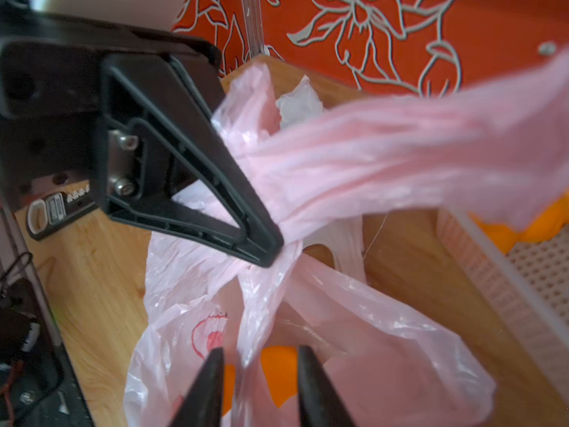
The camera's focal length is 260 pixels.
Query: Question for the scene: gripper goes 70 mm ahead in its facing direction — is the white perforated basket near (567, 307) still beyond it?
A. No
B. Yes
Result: B
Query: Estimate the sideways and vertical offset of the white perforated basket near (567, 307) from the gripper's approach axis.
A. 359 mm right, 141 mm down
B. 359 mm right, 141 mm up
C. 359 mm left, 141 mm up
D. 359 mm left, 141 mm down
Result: A
